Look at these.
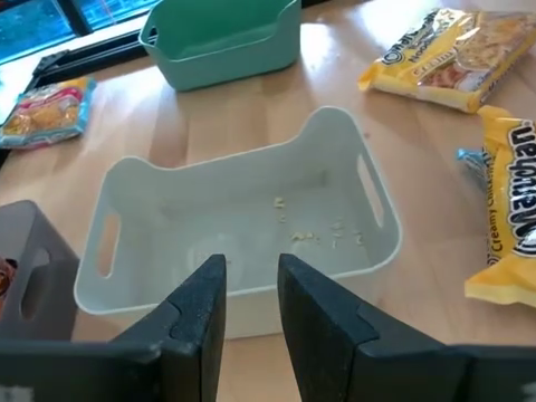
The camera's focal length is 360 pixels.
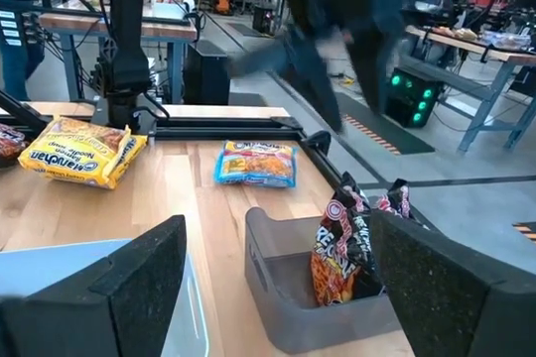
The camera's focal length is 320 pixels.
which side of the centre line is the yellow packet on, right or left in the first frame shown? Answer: Right
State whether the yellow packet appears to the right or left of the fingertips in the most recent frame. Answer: Left
